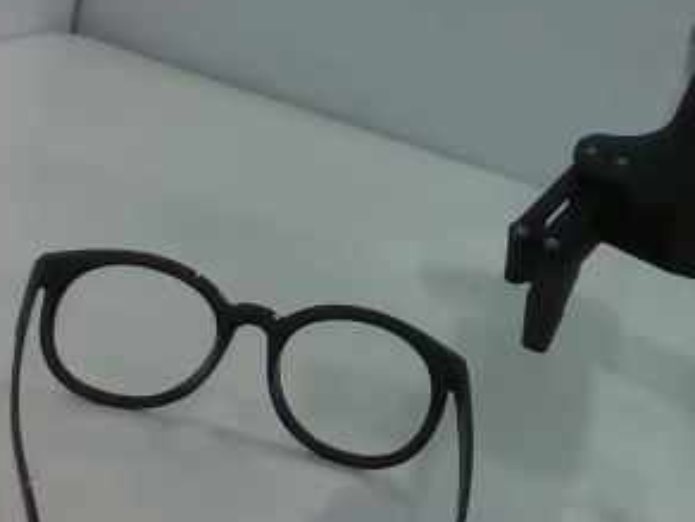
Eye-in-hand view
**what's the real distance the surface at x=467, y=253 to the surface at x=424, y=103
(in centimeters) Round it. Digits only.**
19

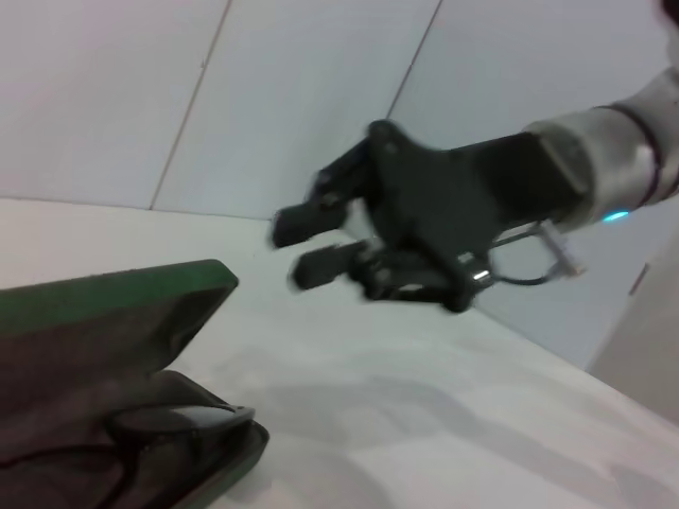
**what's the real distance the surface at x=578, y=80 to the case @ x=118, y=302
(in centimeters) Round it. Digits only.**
71

